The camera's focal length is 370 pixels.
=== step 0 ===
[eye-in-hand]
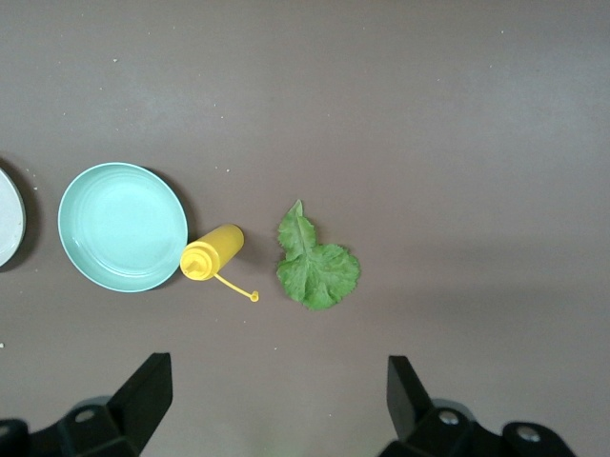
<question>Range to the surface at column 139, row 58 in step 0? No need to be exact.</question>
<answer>52 cm</answer>
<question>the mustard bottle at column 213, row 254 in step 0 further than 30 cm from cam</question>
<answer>yes</answer>
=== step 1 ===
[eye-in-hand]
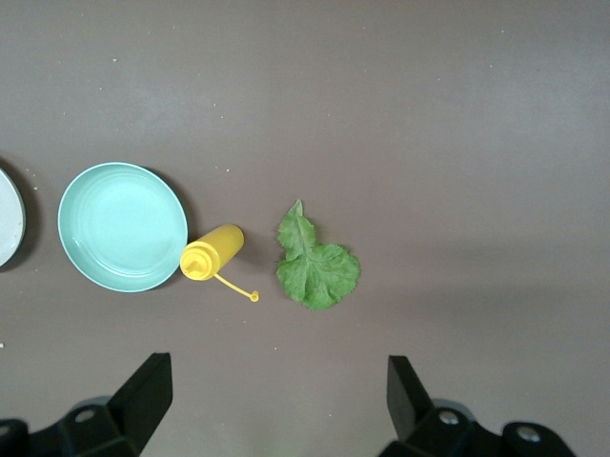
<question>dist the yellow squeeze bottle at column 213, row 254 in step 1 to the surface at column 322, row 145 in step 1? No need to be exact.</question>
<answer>23 cm</answer>
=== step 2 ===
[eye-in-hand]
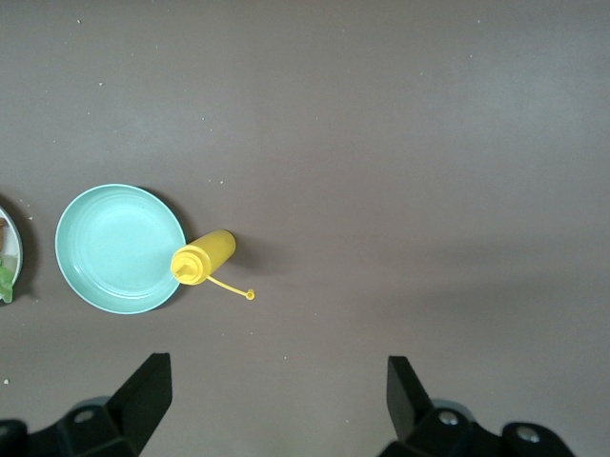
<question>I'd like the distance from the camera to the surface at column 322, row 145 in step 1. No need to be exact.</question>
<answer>54 cm</answer>
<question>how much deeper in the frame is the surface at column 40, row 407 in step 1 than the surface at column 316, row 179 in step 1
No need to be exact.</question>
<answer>10 cm</answer>
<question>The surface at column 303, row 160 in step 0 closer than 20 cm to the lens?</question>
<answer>no</answer>
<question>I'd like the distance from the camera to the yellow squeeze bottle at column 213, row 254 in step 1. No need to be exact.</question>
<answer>43 cm</answer>
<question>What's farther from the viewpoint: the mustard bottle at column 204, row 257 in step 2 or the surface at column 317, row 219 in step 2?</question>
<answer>the surface at column 317, row 219 in step 2</answer>
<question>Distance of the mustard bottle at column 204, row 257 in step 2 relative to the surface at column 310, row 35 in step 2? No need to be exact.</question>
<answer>34 cm</answer>
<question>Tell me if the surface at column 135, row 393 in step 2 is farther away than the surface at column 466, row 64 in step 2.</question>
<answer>no</answer>
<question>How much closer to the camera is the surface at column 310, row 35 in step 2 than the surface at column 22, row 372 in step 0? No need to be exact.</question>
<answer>12 cm</answer>
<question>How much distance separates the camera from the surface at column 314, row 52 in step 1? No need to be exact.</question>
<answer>51 cm</answer>
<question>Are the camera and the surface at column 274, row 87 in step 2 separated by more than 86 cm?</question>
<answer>no</answer>
